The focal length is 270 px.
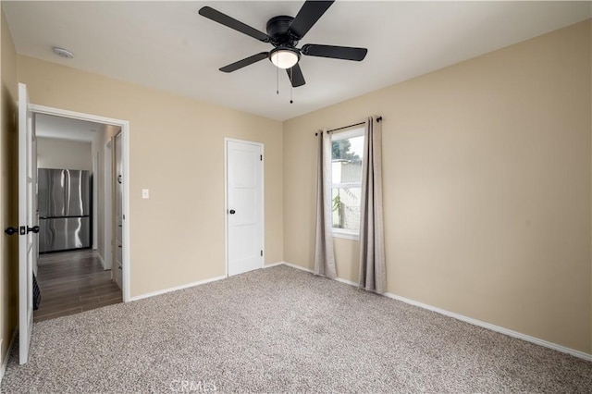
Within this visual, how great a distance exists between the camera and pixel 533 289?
2.29 meters

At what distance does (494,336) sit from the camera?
7.79ft

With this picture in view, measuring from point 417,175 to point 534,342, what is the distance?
176 centimetres

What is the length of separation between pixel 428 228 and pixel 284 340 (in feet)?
6.13

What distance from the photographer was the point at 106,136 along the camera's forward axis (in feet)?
14.5

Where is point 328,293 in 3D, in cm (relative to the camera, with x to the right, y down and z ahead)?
(40, 119, 336)

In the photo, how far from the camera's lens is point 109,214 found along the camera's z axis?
4.56 meters

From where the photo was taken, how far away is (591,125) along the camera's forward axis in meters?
2.02

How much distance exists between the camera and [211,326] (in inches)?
100

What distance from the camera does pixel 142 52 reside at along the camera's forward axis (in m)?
2.48

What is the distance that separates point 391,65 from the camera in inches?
108

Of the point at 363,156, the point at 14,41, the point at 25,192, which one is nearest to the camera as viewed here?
the point at 25,192

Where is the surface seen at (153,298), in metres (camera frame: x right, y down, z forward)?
(-1.68, 1.19, 3.21)

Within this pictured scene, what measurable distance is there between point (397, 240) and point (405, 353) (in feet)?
4.43

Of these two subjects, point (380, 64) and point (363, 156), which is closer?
point (380, 64)

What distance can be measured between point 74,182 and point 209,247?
14.9 feet

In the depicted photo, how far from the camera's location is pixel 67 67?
8.97 ft

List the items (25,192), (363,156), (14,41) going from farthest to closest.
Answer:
(363,156), (14,41), (25,192)

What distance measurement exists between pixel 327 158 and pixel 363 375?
2755 millimetres

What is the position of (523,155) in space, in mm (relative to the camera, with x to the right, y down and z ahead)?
(1939, -352, 2332)

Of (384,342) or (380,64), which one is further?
(380,64)

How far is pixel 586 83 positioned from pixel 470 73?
0.84 meters

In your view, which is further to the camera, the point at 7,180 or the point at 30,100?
the point at 30,100
